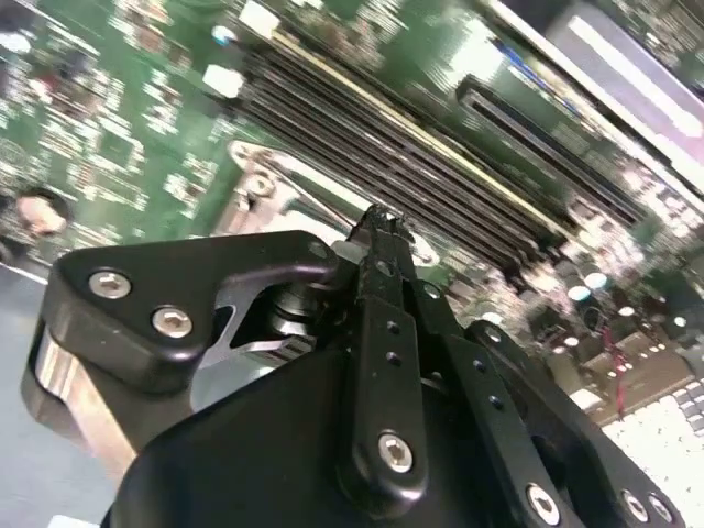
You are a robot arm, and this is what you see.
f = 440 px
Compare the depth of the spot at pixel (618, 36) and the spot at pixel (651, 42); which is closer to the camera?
the spot at pixel (618, 36)
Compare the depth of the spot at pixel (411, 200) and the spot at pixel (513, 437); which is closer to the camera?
the spot at pixel (513, 437)
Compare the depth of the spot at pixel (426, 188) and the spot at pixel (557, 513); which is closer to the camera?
the spot at pixel (557, 513)
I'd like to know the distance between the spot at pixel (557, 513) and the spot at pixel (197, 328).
approximately 62 mm
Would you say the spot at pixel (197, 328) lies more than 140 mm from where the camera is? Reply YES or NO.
NO
